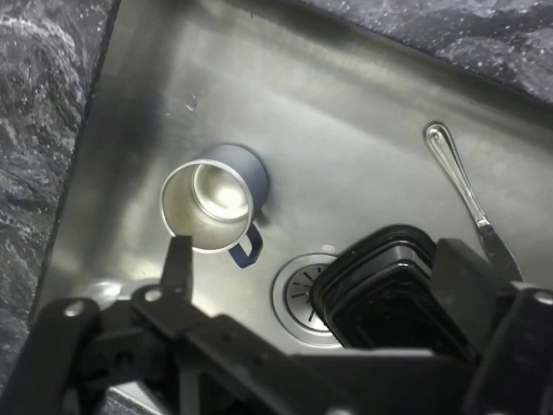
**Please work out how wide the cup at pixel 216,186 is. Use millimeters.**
From the image, the width of the cup at pixel 216,186 is estimated at 103 mm.

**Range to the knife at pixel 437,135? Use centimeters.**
The z-distance from the camera to the knife at pixel 437,135 is 42.1 cm.

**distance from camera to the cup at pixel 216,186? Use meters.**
The range from the camera to the cup at pixel 216,186 is 0.497 m.

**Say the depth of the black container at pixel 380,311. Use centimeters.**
The range from the camera to the black container at pixel 380,311 is 44.3 cm.

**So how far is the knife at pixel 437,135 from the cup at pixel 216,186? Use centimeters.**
The straight-line distance between the knife at pixel 437,135 and the cup at pixel 216,186 is 23.0 cm.

